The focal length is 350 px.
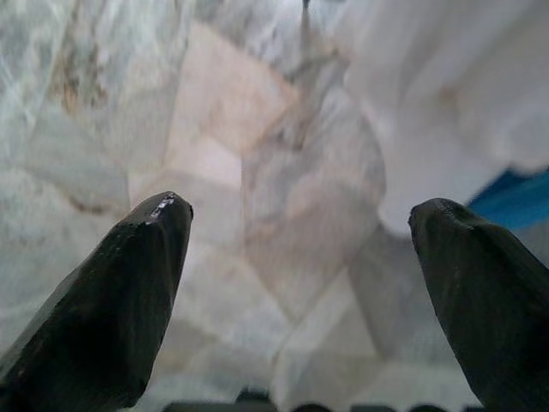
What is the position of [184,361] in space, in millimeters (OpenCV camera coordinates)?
(-164, 289, 630)

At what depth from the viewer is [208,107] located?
2.465 ft

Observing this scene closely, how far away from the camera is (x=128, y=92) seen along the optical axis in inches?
30.29

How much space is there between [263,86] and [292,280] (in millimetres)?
420

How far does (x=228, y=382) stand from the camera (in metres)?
0.620

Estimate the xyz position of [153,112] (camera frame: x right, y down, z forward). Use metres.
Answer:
(-0.261, -0.195, 0.752)

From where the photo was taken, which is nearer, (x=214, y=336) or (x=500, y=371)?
(x=500, y=371)

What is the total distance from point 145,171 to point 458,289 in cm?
71.4

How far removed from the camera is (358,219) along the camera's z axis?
26.65 inches

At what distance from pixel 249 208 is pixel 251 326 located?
22.4 centimetres

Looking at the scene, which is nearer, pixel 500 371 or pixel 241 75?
pixel 500 371

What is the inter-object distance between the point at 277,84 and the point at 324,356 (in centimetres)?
56.2

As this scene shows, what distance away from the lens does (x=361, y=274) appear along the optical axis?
25.85 inches

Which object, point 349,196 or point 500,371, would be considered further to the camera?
point 349,196

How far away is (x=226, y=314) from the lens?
2.131ft

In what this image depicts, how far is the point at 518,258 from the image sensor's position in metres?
0.065

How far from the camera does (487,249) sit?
69 mm

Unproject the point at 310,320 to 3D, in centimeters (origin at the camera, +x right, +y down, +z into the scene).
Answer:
(6.8, 21.8, 64.2)

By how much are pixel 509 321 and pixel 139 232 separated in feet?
0.238

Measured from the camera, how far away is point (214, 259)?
26.44 inches

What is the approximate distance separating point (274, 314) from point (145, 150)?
0.426 meters
